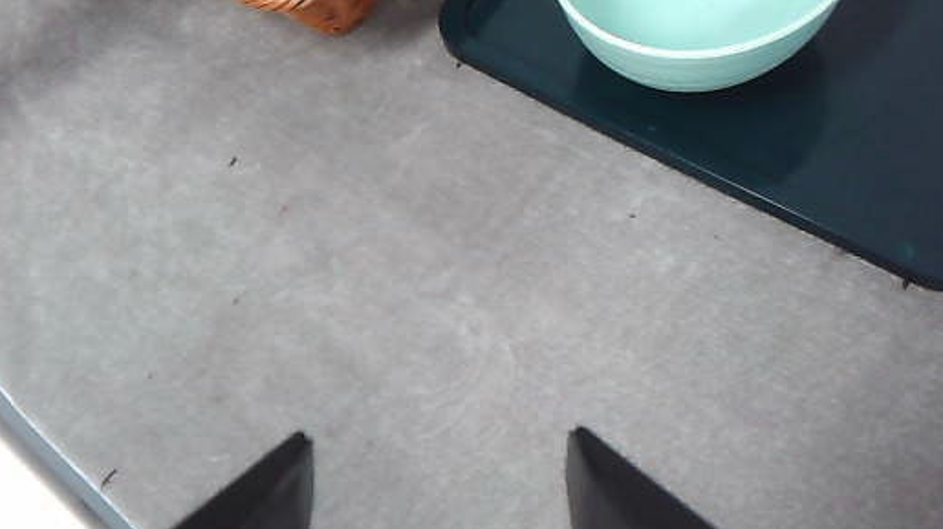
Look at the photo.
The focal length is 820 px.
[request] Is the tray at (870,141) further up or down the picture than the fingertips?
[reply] Up.
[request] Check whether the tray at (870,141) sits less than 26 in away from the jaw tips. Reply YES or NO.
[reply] YES.
